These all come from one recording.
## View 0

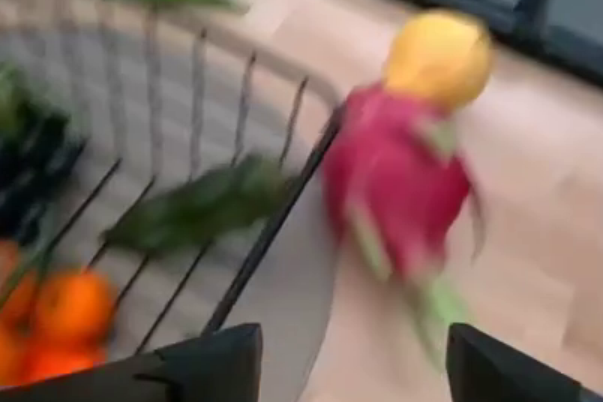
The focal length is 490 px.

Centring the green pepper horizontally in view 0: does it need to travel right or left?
Right.
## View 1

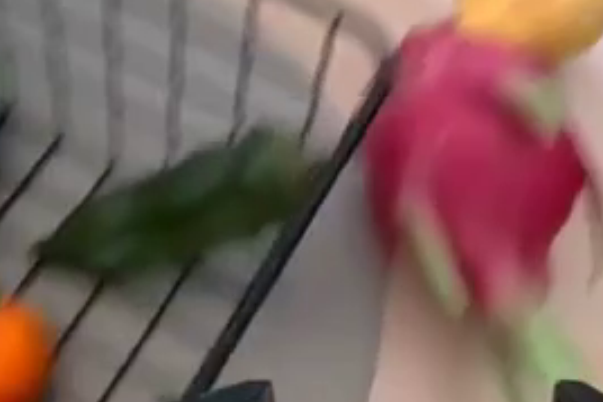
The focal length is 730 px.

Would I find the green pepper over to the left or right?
Left.
